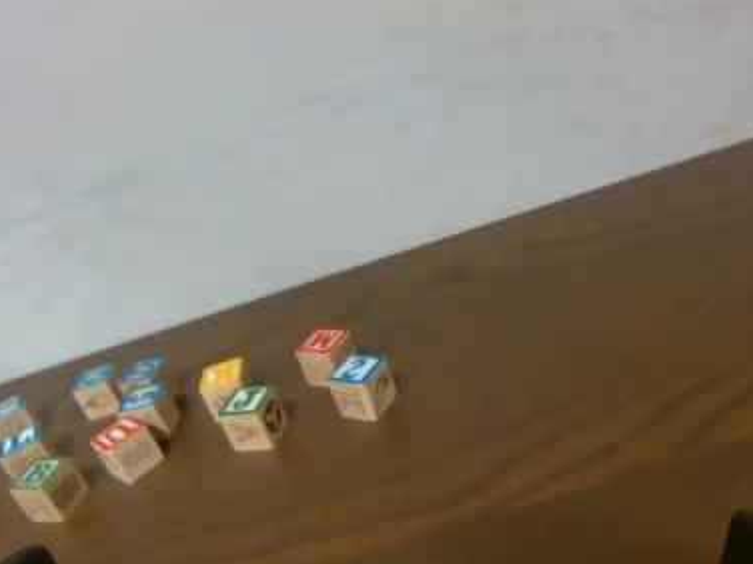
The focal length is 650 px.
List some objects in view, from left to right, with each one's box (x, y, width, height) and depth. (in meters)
1. wooden alphabet block: [10, 456, 78, 66]; 0.410 m
2. wooden alphabet block: [72, 364, 48, 56]; 0.507 m
3. wooden alphabet block: [90, 416, 74, 68]; 0.424 m
4. wooden alphabet block: [118, 382, 62, 54]; 0.452 m
5. wooden alphabet block: [118, 358, 46, 36]; 0.492 m
6. wooden alphabet block: [198, 358, 46, 64]; 0.451 m
7. wooden alphabet block: [220, 386, 68, 66]; 0.405 m
8. wooden alphabet block: [296, 328, 58, 58]; 0.443 m
9. wooden alphabet block: [330, 354, 67, 68]; 0.395 m

